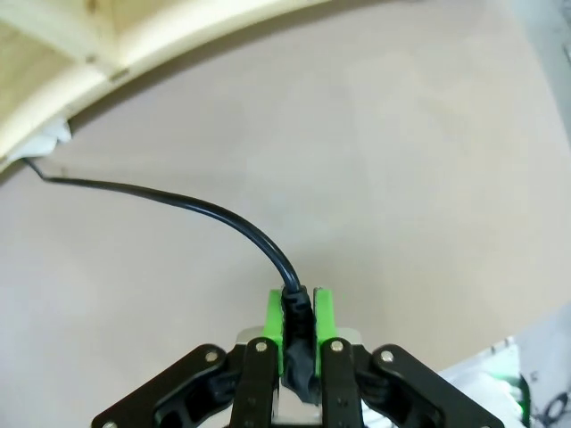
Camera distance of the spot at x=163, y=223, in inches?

roughly 12.5 inches

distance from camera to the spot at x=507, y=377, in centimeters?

roughly 42.6 centimeters

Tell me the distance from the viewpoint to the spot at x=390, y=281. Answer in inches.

roughly 12.1 inches

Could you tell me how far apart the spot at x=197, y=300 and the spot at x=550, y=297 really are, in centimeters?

roughly 42.0 centimeters

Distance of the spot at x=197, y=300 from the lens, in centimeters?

roughly 32.1 centimeters

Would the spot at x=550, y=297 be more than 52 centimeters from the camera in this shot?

no

